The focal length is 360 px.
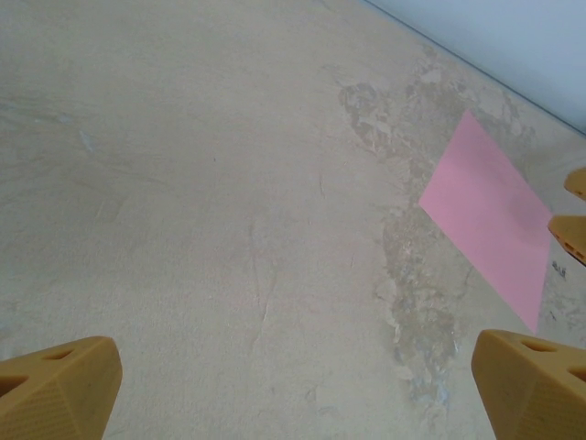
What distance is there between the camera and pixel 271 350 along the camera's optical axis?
222 millimetres

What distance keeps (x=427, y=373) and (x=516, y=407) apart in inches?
8.95

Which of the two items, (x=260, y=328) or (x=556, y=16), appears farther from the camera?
(x=556, y=16)

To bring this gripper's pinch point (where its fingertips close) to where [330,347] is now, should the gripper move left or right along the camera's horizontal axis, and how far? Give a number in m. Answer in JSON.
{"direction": "right", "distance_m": 0.027}

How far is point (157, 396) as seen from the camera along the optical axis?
18.3 centimetres

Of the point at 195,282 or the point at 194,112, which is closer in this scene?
the point at 195,282

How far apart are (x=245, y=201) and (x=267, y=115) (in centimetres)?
7.8

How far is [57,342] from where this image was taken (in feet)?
0.555

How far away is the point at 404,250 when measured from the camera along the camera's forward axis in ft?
1.021

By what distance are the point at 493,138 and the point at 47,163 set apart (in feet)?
1.604

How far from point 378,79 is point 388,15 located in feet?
0.383

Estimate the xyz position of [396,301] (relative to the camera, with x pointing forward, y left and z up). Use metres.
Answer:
(0.288, -0.087, -0.067)

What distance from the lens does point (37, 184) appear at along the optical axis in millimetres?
186

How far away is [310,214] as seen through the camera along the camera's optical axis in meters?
0.271

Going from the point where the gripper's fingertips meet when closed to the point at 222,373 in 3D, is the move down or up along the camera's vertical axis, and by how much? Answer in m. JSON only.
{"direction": "down", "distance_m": 0.054}

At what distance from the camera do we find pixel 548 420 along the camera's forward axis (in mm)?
68

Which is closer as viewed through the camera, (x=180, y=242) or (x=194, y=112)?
(x=180, y=242)

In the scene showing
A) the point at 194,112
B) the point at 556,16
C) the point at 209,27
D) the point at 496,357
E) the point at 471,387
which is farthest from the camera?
the point at 556,16

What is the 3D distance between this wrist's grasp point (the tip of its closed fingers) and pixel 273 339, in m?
0.138

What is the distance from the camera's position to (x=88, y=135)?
0.678 ft

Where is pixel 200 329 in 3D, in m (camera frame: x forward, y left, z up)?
(0.204, 0.051, -0.064)

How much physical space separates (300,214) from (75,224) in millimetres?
145

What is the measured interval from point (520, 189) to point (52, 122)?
1.657 ft

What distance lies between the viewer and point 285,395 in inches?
8.56

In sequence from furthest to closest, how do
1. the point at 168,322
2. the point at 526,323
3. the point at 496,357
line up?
the point at 526,323 > the point at 168,322 > the point at 496,357

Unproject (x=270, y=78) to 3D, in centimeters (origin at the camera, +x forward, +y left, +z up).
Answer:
(29.5, 1.6, 11.5)

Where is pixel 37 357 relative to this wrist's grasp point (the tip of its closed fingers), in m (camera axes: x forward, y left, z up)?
(-0.015, 0.057, 0.003)
